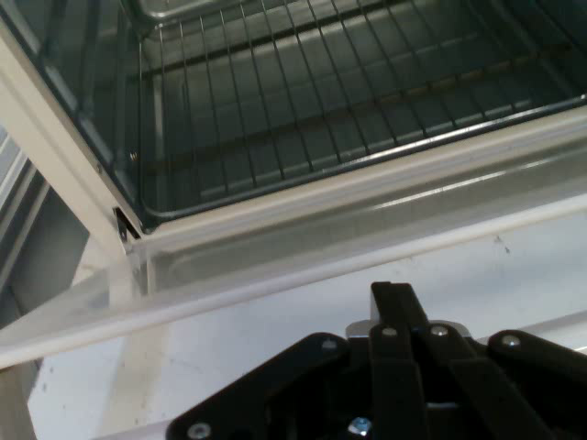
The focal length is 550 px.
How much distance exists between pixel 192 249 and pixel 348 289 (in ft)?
0.42

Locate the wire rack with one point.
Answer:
(348,102)

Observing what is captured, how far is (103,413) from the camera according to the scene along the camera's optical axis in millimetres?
396

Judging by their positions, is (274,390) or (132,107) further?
(132,107)

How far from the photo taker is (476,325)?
1.211ft

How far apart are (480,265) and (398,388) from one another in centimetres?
31.3

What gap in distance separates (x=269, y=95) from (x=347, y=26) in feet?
0.38

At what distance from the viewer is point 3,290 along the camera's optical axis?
0.60m

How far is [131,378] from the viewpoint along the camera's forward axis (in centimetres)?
40.9

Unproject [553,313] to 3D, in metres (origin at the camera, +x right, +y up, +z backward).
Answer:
(0.168, -0.061, -0.363)

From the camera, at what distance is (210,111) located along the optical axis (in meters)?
0.53

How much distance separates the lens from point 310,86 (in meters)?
0.52

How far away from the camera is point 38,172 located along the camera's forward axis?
64.7 centimetres

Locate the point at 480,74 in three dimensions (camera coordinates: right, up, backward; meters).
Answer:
(0.158, 0.124, -0.477)

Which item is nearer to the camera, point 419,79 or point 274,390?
point 274,390

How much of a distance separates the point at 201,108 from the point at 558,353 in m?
0.45

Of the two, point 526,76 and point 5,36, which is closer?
point 5,36

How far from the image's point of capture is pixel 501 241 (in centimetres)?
40.8
